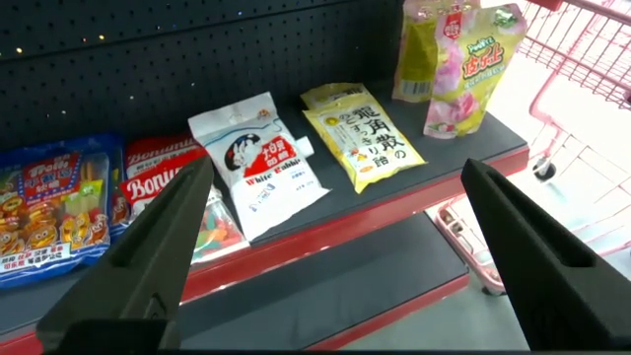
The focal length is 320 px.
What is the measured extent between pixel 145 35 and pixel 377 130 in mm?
378

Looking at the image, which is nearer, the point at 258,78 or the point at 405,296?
the point at 258,78

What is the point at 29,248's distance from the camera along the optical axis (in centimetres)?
39.3

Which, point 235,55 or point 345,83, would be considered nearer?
point 235,55

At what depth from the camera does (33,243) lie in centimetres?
39.7

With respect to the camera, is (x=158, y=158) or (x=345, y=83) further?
(x=345, y=83)

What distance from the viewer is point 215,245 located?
41.7cm

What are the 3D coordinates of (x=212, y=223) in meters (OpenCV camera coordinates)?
(-0.133, 0.050, 0.424)

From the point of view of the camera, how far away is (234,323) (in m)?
0.731

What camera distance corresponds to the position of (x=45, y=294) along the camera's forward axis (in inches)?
14.88

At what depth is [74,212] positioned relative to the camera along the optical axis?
0.426 metres

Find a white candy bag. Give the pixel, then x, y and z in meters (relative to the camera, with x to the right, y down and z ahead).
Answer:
(262, 162), at (-0.076, -0.033, 0.475)

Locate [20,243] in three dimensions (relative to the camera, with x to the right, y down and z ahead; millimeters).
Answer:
(-359, 71, 396)

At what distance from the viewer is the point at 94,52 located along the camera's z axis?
0.451 m

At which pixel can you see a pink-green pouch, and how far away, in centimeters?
(468, 68), 49.9 centimeters

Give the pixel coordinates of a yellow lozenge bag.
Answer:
(365,133)

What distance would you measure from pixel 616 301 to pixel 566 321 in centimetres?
1.1

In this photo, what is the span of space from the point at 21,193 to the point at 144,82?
0.228 metres

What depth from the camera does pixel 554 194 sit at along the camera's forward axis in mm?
1087

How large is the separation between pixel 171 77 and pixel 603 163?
114.3cm
